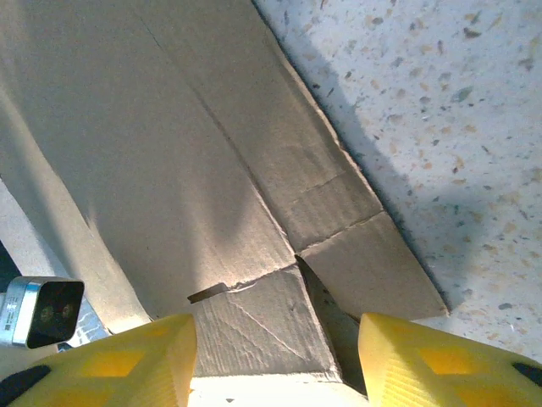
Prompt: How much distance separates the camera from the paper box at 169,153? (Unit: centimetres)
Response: 16

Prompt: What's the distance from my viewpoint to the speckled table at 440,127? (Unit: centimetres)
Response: 8

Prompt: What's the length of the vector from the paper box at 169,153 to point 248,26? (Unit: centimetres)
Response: 7

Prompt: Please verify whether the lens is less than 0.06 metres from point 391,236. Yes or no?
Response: no

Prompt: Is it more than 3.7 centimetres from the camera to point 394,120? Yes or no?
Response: yes

